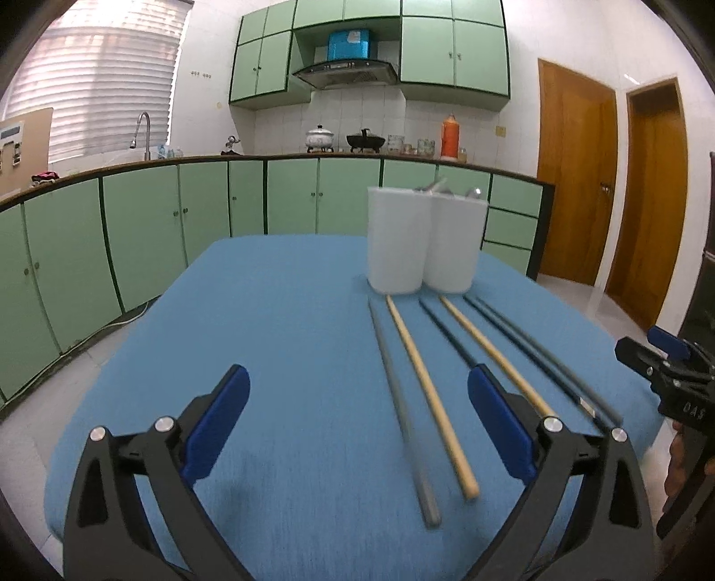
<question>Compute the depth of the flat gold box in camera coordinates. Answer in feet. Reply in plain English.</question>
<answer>I can't spot any flat gold box.</answer>
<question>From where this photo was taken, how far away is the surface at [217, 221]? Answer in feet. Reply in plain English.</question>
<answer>5.3 feet or so.</answer>
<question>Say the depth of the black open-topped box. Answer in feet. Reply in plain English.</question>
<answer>No black open-topped box in view, so I can't say.</answer>
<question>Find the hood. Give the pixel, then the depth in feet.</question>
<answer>[346, 73], 5.5 feet</answer>
